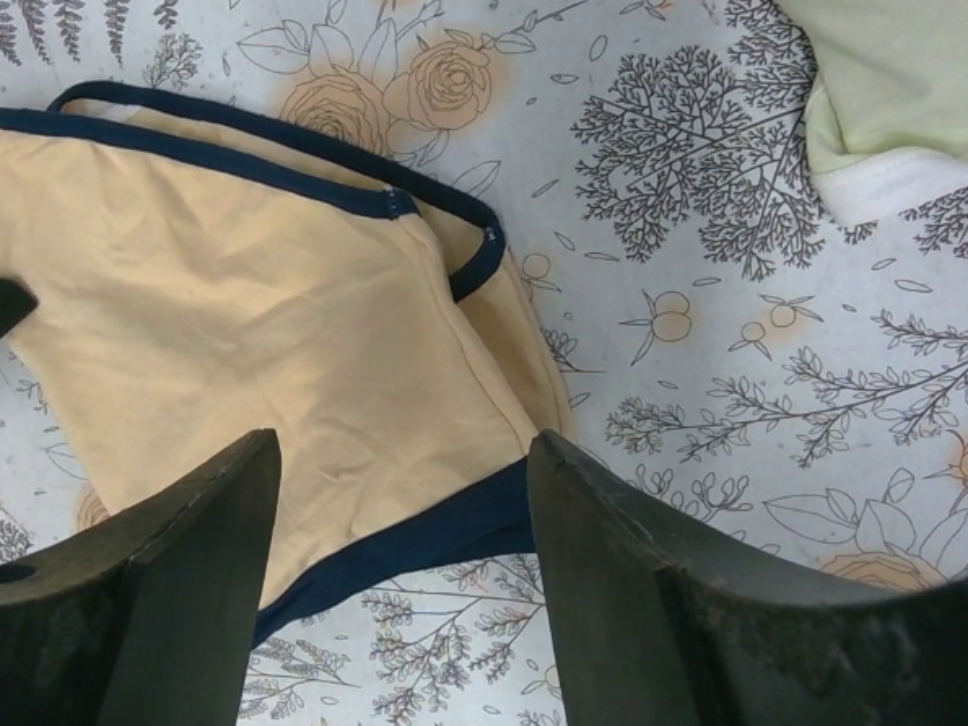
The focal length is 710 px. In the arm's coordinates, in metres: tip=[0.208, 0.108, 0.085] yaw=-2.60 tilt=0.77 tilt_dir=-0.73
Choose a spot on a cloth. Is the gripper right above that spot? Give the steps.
Cloth: pixel (231, 274)
Going straight down, the gripper lands at: (462, 384)
Error right in the picture ≈ -0.078 m
Error up in the picture ≈ 0.033 m
Picture right, in the arm's axes = (cos(yaw), sin(yaw)) = (cos(-2.60), sin(-2.60)) = (-0.857, -0.516)
Picture up, in the arm's axes = (-sin(yaw), cos(yaw)) = (0.516, -0.857)
Move = error right × picture right + error up × picture up = -0.078 × (-0.857, -0.516) + 0.033 × (0.516, -0.857) = (0.084, 0.012) m
New position = tip + move = (0.208, 0.108) + (0.084, 0.012) = (0.292, 0.120) m
Distance to move = √(0.084² + 0.012²) = 0.085 m
Lined up (within 0.02 m)? 0.085 ≥ 0.02, so no
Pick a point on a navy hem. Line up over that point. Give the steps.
Navy hem: pixel (370, 204)
Going straight down, the gripper lands at: (462, 384)
Error right in the picture ≈ -0.029 m
Error up in the picture ≈ 0.053 m
Picture right, in the arm's axes = (cos(yaw), sin(yaw)) = (cos(-2.60), sin(-2.60)) = (-0.857, -0.516)
Picture up, in the arm's axes = (-sin(yaw), cos(yaw)) = (0.516, -0.857)
Move = error right × picture right + error up × picture up = -0.029 × (-0.857, -0.516) + 0.053 × (0.516, -0.857) = (0.052, -0.030) m
New position = tip + move = (0.208, 0.108) + (0.052, -0.030) = (0.260, 0.078) m
Distance to move = √(0.052² + (-0.030)²) = 0.060 m
Lined up already (within 0.02 m)? 0.060 ≥ 0.02, so no
